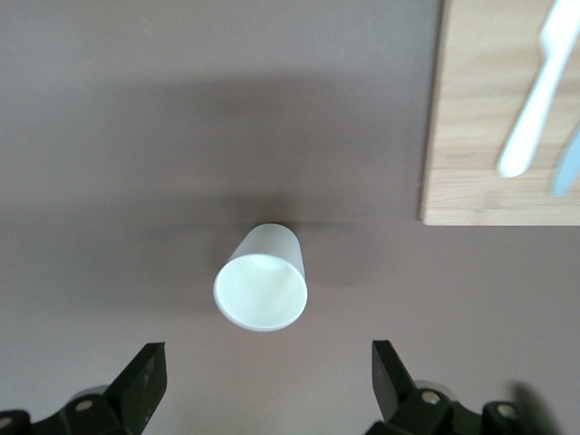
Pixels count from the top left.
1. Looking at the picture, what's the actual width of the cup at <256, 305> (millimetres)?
I'd put it at 74 mm.
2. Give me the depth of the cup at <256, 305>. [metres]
Roughly 0.321 m.
